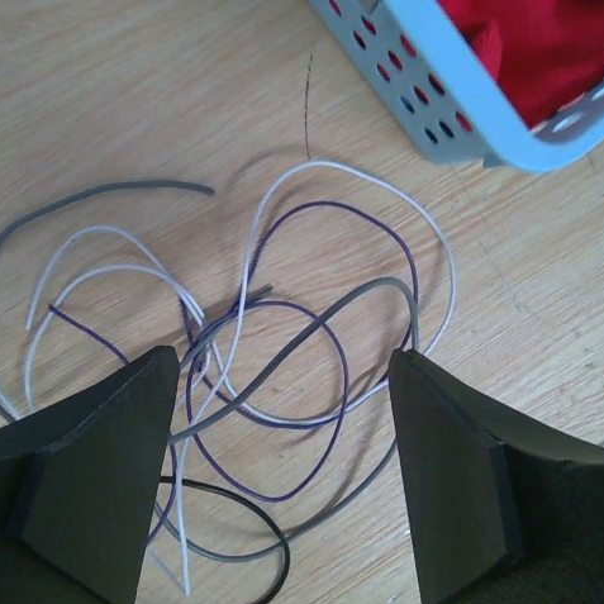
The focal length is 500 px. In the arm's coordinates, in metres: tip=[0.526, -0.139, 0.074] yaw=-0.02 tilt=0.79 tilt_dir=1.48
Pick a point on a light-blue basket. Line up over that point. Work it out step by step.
Light-blue basket: pixel (437, 120)
Where the gripper would land: (254, 333)
Offset right in the picture ~ 0.064 m
Offset up in the picture ~ 0.080 m
Picture right, in the arm's axes = (cos(yaw), sin(yaw)) = (cos(-0.02), sin(-0.02)) = (1.000, -0.020)
Picture up, in the arm's axes = (-sin(yaw), cos(yaw)) = (0.020, 1.000)
Move = offset right * picture right + offset up * picture up = 0.064 * (1.000, -0.020) + 0.080 * (0.020, 1.000) = (0.066, 0.079) m
Goal = tip + move = (0.526, -0.139) + (0.066, 0.079) = (0.592, -0.060) m
Length of the move = sqrt(0.066**2 + 0.079**2) = 0.103 m
Lined up already (within 0.02 m)? 0.103 >= 0.02, so no
